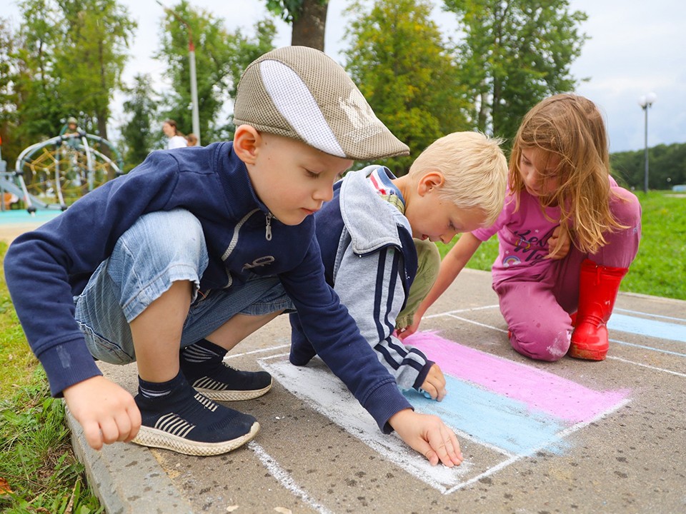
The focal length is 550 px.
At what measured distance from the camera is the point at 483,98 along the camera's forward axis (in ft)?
78.3

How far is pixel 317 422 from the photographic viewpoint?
1643 millimetres

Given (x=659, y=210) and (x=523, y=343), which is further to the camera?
(x=659, y=210)

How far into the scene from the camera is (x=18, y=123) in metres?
23.8

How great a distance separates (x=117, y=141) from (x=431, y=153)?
30.9 meters

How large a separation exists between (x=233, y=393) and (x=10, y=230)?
766 centimetres

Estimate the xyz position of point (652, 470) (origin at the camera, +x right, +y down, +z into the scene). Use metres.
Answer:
(0.78, 0.54, 1.39)

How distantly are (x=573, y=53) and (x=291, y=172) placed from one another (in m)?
24.9

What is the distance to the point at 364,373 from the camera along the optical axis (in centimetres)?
153

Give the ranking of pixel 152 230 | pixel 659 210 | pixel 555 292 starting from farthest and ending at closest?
pixel 659 210 → pixel 555 292 → pixel 152 230

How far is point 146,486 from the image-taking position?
128 centimetres

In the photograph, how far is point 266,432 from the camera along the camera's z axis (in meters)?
1.56

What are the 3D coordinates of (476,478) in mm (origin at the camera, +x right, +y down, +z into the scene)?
(327, 542, 1336)

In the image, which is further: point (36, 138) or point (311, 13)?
point (36, 138)

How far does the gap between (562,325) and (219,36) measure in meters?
29.4

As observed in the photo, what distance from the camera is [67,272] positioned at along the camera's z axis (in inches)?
47.0

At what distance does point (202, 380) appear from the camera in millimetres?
1781

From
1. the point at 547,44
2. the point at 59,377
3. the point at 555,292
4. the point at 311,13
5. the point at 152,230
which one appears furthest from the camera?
the point at 547,44

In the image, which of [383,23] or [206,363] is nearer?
[206,363]

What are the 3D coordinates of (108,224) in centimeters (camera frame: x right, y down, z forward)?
(-53, -7, 124)

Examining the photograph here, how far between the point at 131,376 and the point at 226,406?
1.50 ft

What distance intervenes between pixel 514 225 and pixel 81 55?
76.5 ft

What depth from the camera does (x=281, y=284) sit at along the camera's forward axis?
67.2 inches
